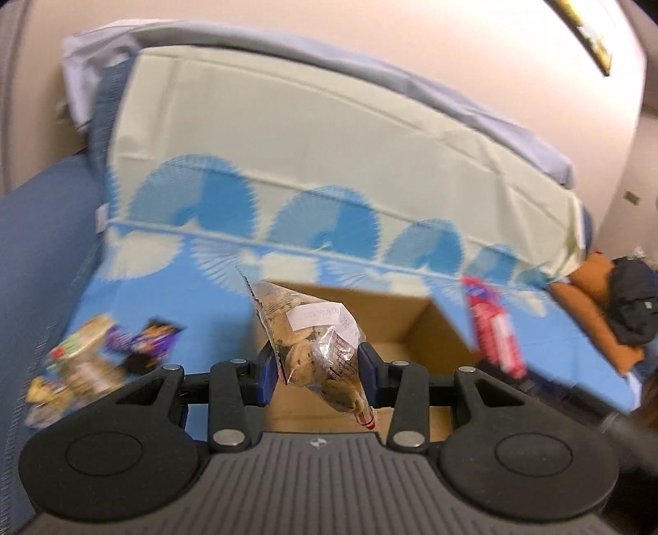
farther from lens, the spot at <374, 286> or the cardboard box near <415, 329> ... the spot at <374, 286>
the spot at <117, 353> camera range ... 337mm
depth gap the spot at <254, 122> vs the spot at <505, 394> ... 469mm
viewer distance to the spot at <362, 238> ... 720mm
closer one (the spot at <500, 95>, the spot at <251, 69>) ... the spot at <251, 69>
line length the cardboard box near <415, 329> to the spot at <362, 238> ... 298mm
